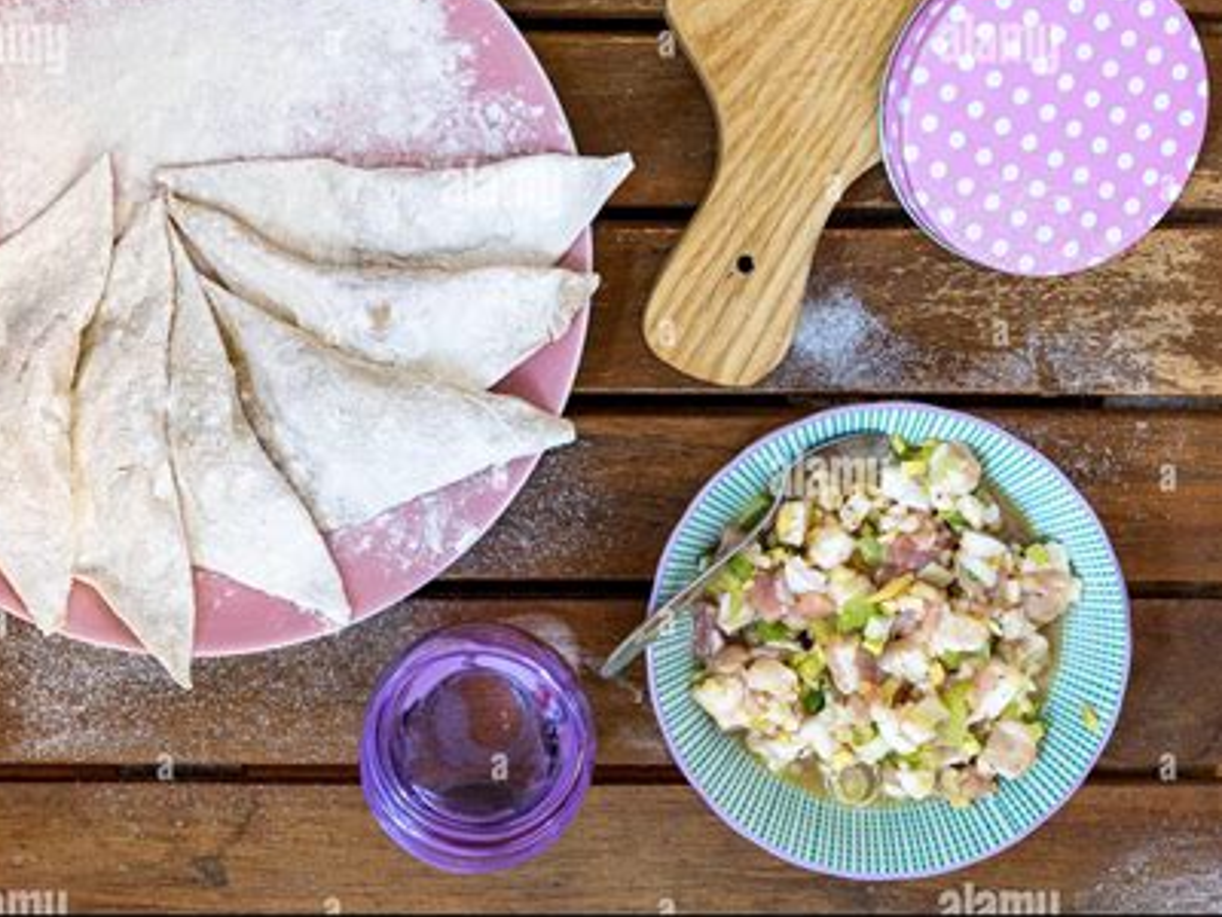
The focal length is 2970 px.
Looking at the blue patterned bowl located at (905, 820), how wide is it (cm)? A rough figure will do. -> Approximately 16 centimetres
Along its longest axis, how long is the folded dough triangle located at (135, 450) (cm)? A rough figure will do. -> Approximately 15 centimetres
distance the pink polka dot tin located at (1043, 108) and the blue patterned bowl located at (905, 820)
Give it in cm. A rough figure will do. -> Approximately 25 centimetres
